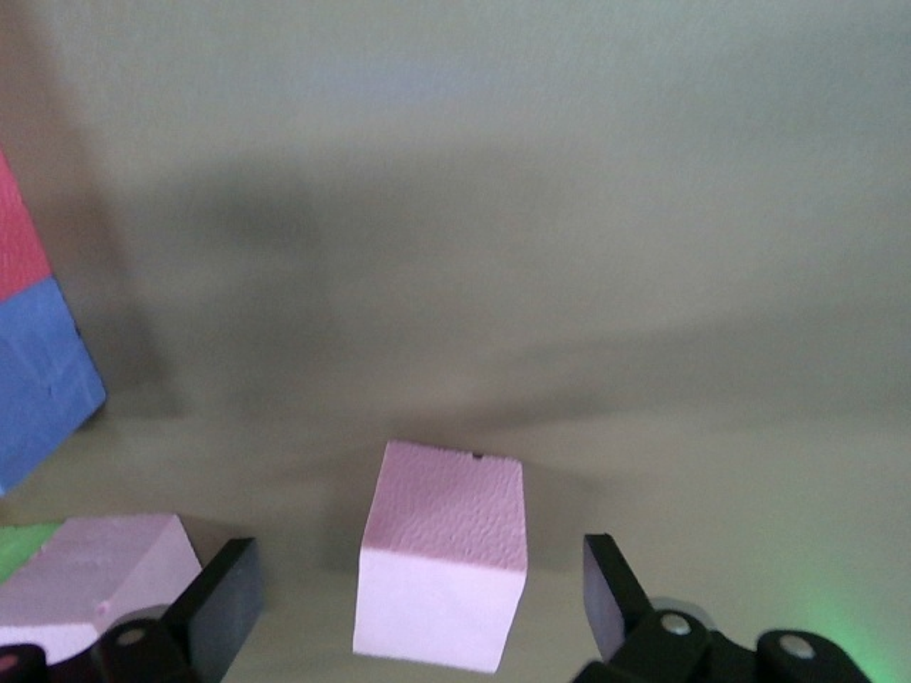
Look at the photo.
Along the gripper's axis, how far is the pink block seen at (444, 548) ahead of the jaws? 3.1 centimeters
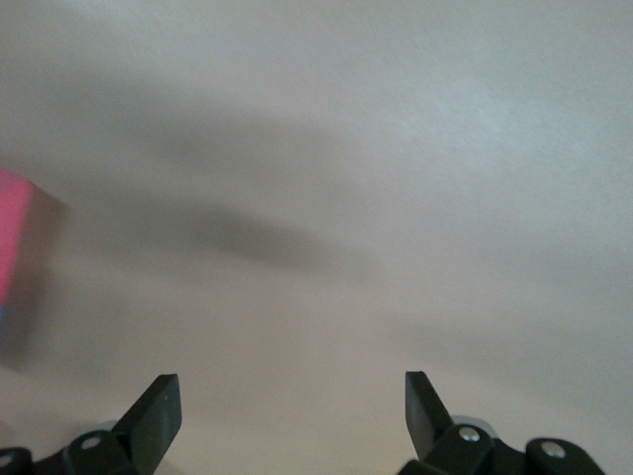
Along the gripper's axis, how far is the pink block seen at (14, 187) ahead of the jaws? 15.3 centimeters
